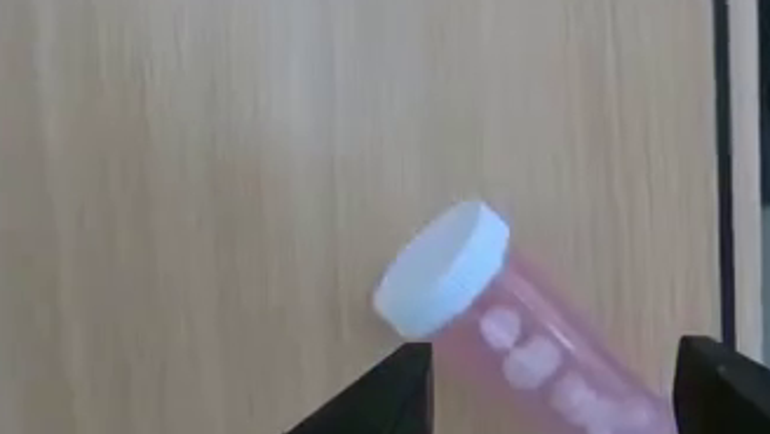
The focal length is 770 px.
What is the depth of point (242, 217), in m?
0.136
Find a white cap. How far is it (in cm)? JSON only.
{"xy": [449, 263], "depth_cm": 14.6}
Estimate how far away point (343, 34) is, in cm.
13.9
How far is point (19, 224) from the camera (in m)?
0.124
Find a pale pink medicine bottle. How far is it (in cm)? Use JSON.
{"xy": [595, 402], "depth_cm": 16.3}
